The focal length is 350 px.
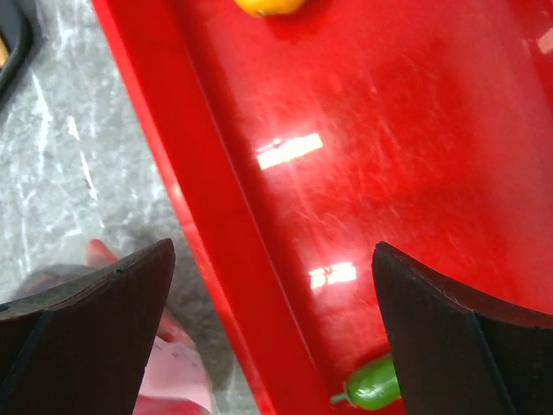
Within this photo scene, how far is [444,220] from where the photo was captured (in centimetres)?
25.3

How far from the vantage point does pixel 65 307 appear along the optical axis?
0.261 ft

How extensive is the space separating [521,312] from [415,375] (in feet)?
0.125

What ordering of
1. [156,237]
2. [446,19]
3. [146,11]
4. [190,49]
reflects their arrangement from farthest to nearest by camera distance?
[156,237]
[190,49]
[146,11]
[446,19]

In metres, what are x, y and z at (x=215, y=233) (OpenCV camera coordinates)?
(-0.045, 0.019, 0.256)

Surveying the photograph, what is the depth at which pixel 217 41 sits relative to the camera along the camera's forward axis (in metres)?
0.294

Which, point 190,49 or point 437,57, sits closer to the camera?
point 437,57

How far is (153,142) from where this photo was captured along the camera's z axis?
0.802ft

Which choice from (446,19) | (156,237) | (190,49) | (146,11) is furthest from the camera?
(156,237)

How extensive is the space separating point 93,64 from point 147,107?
16.0 cm

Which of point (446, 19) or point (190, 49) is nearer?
point (446, 19)

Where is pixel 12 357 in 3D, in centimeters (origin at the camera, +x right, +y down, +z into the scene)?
(-4.9, 2.8, 6.4)

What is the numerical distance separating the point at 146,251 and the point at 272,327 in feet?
0.562

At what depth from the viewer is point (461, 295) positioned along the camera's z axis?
0.284 ft

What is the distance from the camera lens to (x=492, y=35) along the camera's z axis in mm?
226

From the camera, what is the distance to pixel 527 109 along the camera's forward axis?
226 mm

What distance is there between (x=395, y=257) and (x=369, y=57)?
188 mm

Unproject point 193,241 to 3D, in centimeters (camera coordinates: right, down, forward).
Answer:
(-5.8, 2.4, 24.4)

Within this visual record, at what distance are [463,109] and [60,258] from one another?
43.6cm

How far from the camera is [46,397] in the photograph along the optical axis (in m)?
0.074

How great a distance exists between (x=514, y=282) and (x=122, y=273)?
25.8cm

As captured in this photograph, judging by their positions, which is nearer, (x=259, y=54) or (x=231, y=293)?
(x=231, y=293)

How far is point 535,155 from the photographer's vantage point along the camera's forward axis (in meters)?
0.228
